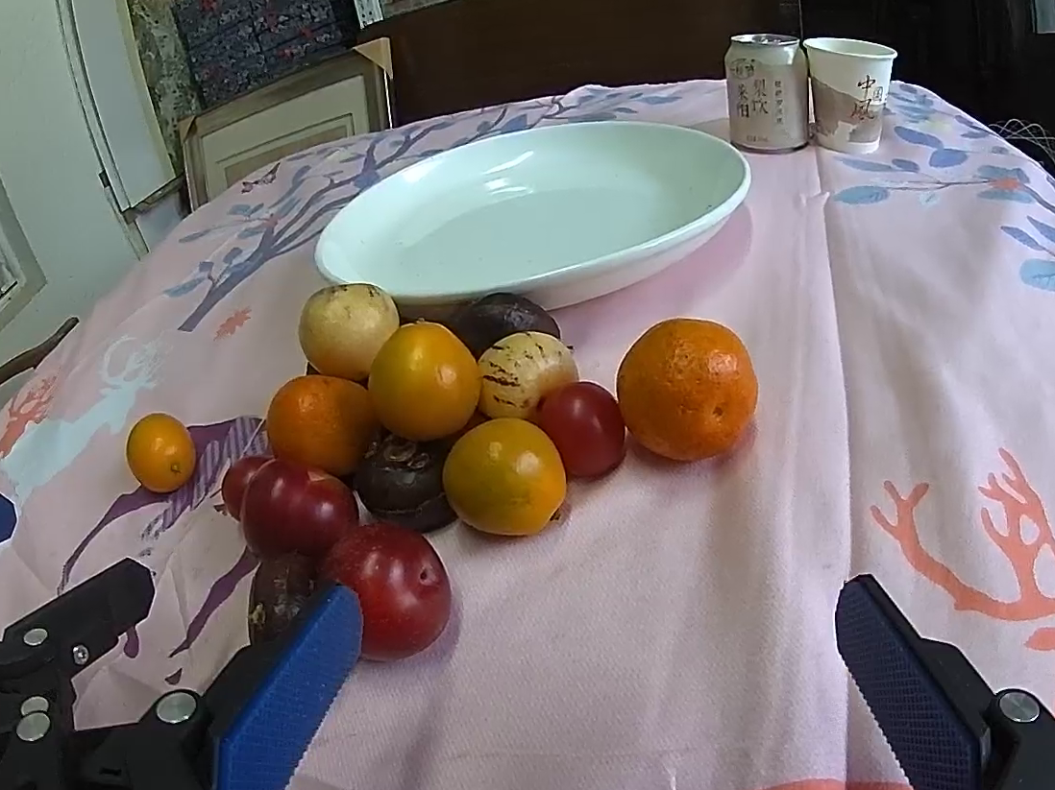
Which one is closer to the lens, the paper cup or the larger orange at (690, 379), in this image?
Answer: larger orange
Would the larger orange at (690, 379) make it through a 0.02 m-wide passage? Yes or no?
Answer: No.
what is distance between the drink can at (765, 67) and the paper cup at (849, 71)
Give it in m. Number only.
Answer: 0.063
